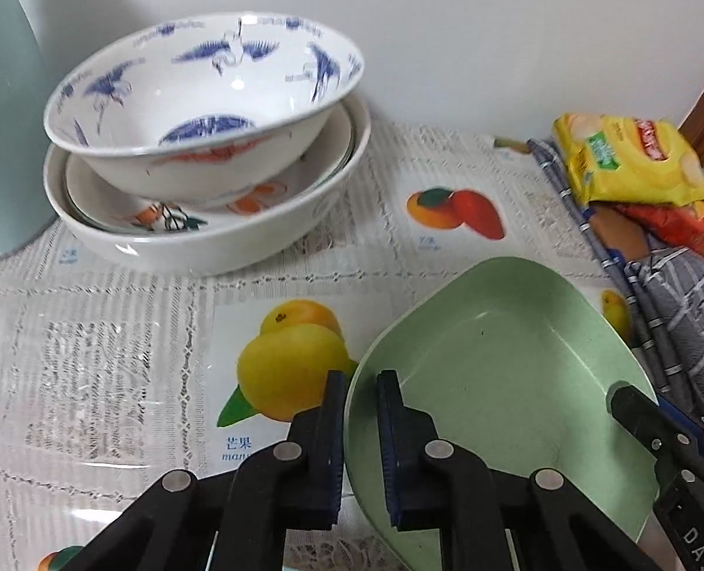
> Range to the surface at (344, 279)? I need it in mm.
The depth is 206 mm.
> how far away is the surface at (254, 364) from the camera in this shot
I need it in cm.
It's roughly 16.7 cm from the lens.
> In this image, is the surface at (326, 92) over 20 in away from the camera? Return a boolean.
False
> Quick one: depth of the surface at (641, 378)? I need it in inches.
The camera is 5.1 in from the surface at (641, 378).
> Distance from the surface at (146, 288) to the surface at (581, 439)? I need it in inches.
Estimated: 9.7 in.
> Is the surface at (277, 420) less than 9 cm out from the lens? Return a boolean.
False
